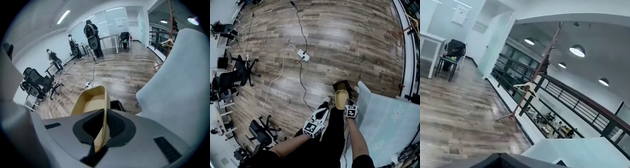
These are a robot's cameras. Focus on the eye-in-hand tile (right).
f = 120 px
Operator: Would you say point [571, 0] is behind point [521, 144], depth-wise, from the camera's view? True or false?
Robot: True.
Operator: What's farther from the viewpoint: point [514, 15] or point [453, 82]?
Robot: Point [514, 15].
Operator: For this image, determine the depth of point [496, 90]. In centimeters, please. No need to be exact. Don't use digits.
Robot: Three hundred centimetres.
